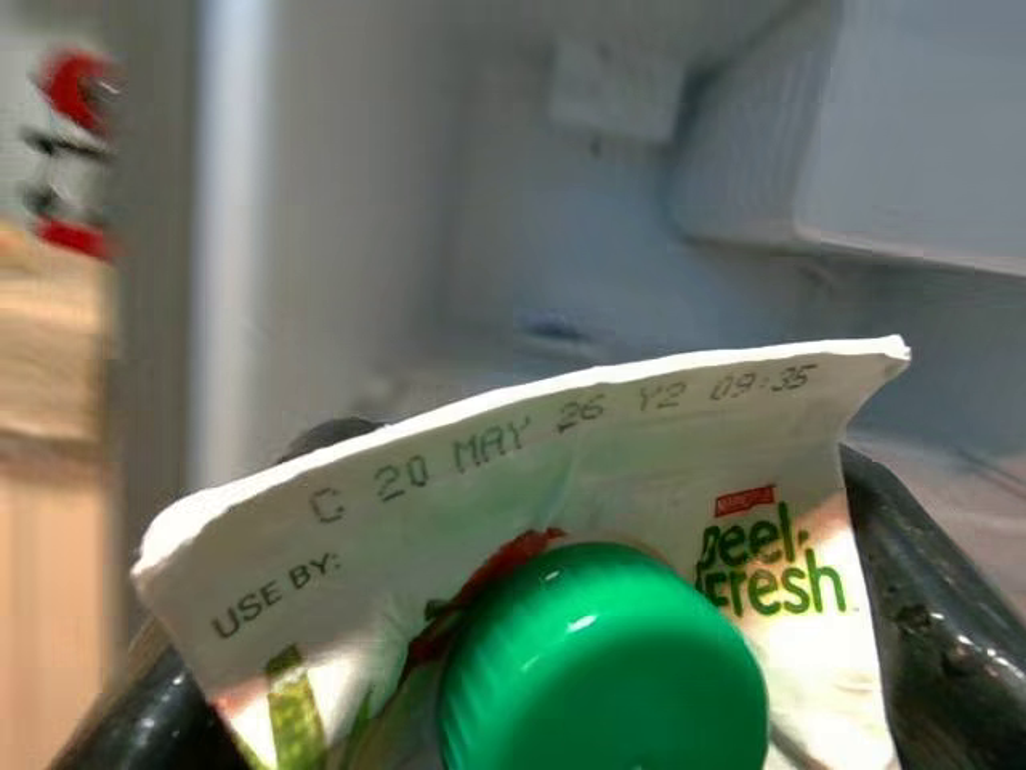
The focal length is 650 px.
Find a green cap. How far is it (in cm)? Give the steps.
Pixel: (601, 666)
Endpoints: (449, 656), (754, 656)
Apparent span = 754 - 449 = 305 px
Actual span ≈ 2.9 cm
Depth = focal length · actual span / apparent span = 650 · 2.9 / 305 = 6.2 cm
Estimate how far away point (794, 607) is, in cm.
7.0
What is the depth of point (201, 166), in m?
0.13
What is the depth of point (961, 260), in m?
0.23
